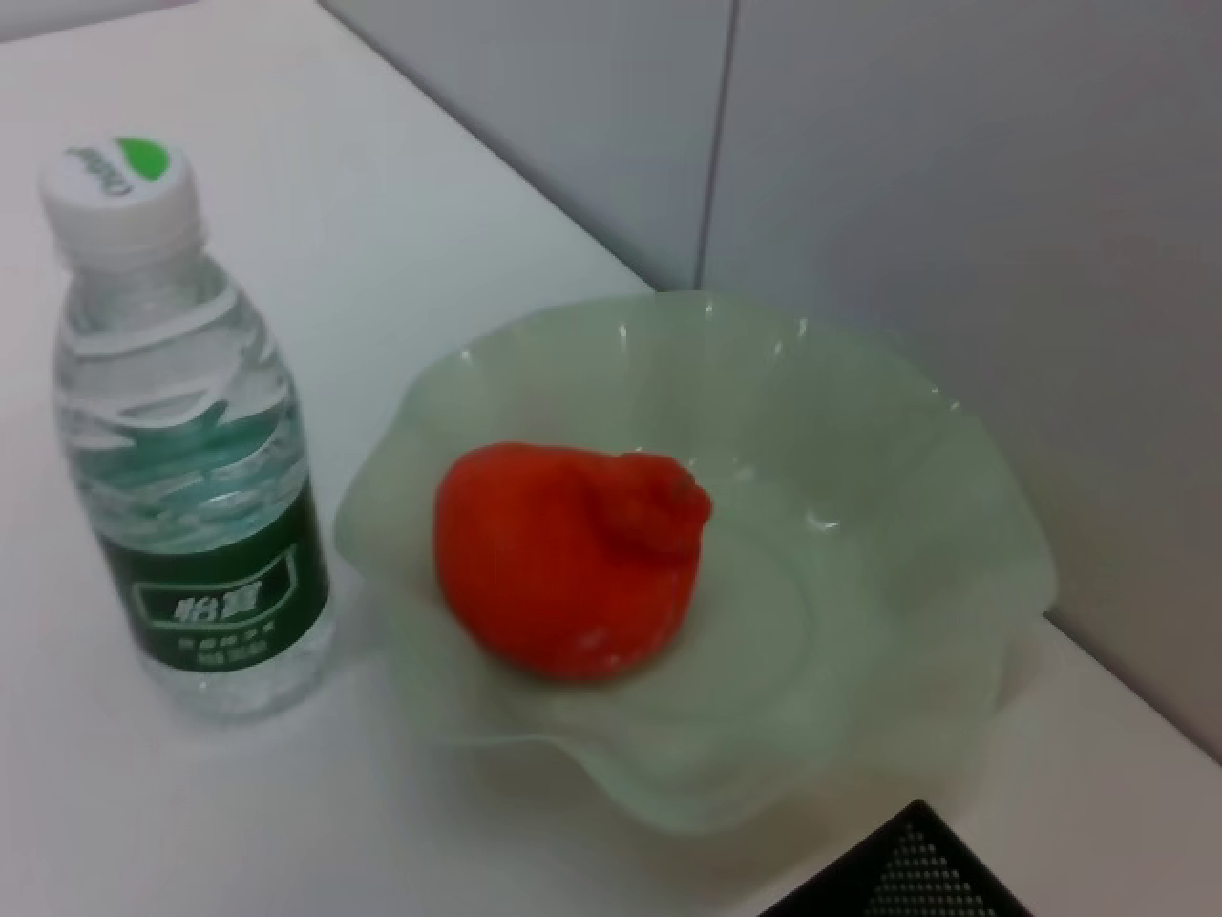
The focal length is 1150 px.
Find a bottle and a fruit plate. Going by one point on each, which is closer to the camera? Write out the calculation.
Bottle: pixel (182, 423), depth ≈ 28.1 cm
Fruit plate: pixel (917, 575), depth ≈ 39.3 cm
Depths: 28.1 < 39.3
Closer to the camera: bottle
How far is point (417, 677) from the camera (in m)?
0.326
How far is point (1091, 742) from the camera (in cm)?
37.7
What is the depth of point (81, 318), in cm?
27.4
